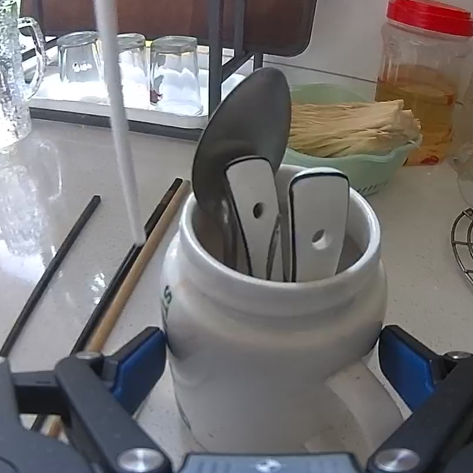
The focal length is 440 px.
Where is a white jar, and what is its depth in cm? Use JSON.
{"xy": [264, 359], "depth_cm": 11.2}
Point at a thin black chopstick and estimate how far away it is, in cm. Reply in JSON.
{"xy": [52, 268], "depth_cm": 28.3}
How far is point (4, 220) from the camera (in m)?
0.32
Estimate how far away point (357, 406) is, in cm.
11.4
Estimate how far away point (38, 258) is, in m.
0.29
